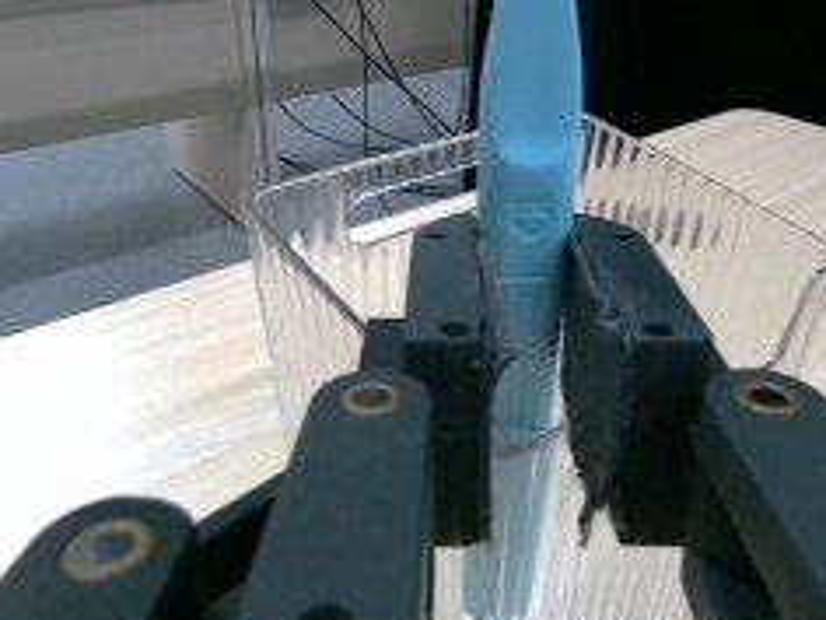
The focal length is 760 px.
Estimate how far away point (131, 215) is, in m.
1.811
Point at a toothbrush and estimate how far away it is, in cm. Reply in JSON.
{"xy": [530, 57], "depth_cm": 9.2}
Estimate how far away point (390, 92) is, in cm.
174.5
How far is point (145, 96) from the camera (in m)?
1.385
